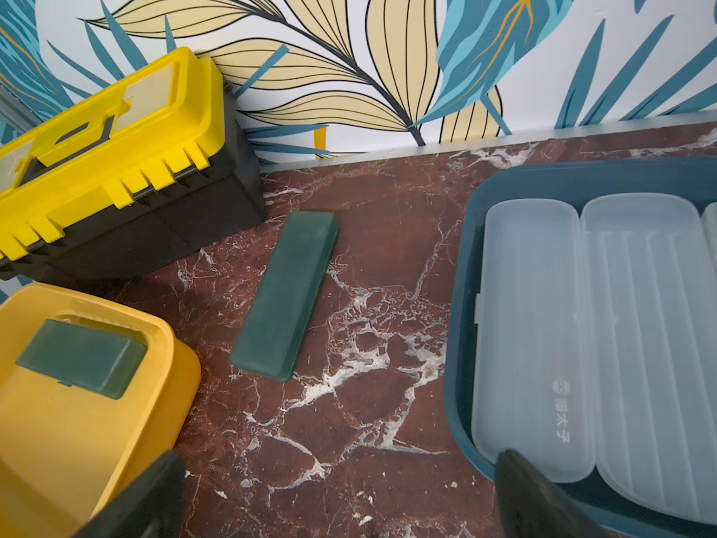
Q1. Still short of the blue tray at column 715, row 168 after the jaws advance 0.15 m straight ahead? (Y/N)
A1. Y

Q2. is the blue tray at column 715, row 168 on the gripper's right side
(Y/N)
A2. Y

